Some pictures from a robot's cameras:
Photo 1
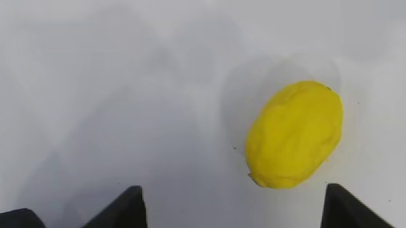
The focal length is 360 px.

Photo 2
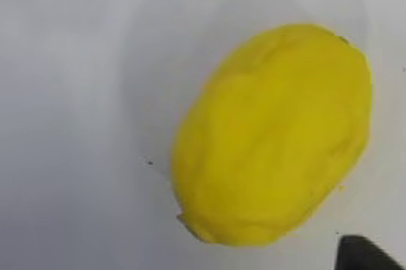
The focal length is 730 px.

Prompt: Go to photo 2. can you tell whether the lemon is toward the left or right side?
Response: Right

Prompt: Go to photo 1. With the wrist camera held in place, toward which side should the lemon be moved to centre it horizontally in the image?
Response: Left

